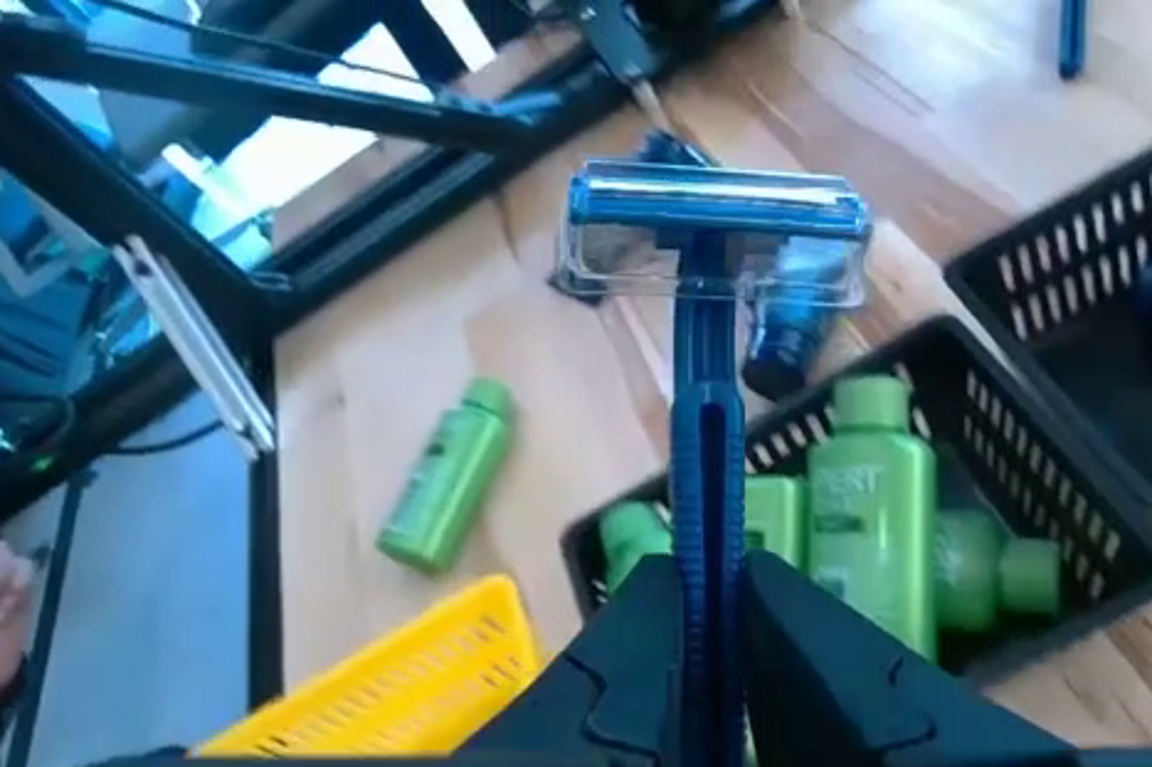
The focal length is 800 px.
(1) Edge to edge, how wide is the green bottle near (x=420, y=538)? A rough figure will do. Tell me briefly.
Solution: For the green bottle near (x=420, y=538), the width is 0.04 meters.
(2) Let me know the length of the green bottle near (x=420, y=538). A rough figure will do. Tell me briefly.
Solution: Measured along its longest side, the green bottle near (x=420, y=538) is about 0.10 meters.
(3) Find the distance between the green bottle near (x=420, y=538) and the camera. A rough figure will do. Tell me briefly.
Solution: In this image, the depth of the green bottle near (x=420, y=538) is roughly 0.36 meters.
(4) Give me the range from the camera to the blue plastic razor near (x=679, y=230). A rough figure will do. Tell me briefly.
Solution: The range from the camera to the blue plastic razor near (x=679, y=230) is 0.10 meters.
